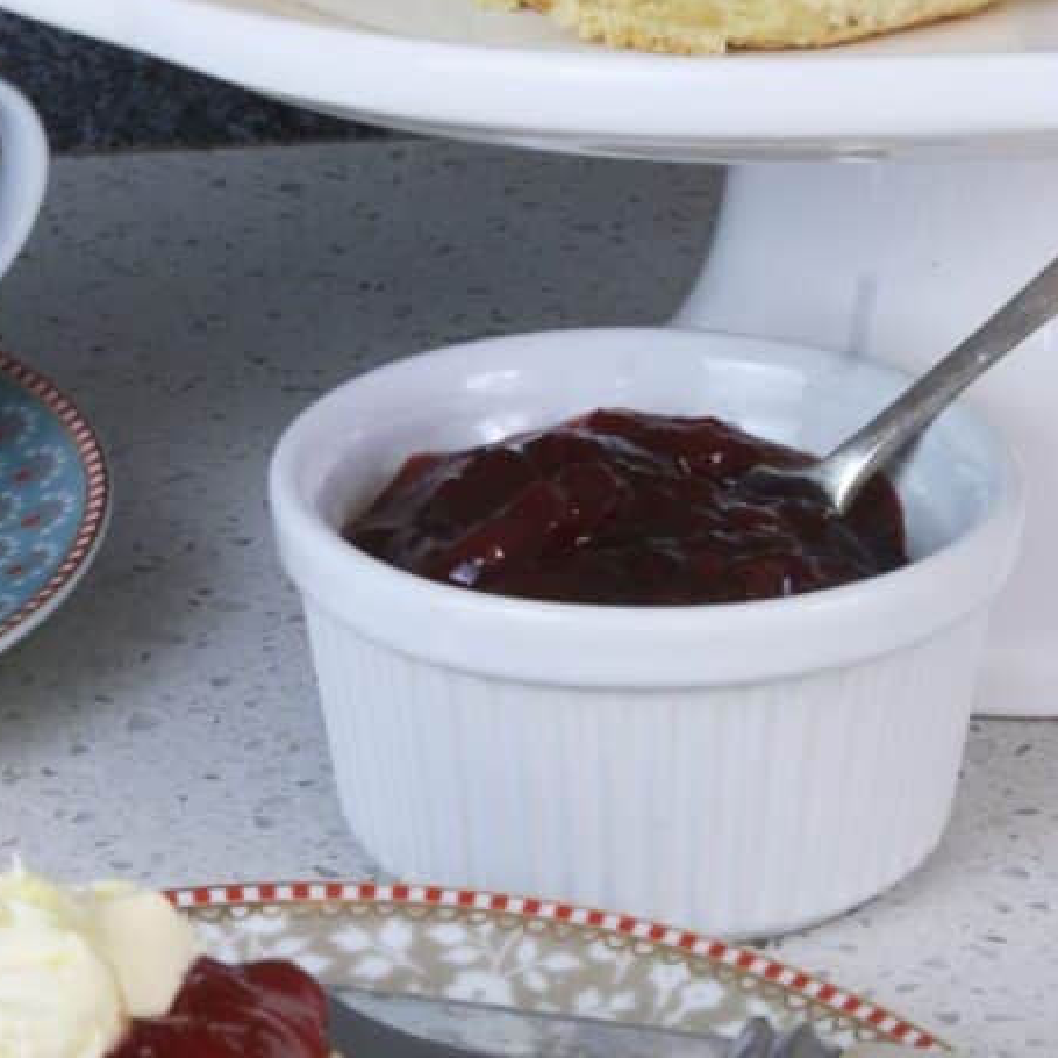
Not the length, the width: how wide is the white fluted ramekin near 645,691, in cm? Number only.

7.9

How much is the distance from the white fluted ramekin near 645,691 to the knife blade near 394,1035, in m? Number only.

0.060

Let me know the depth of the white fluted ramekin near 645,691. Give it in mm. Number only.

609

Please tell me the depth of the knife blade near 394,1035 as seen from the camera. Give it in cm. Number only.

57.0

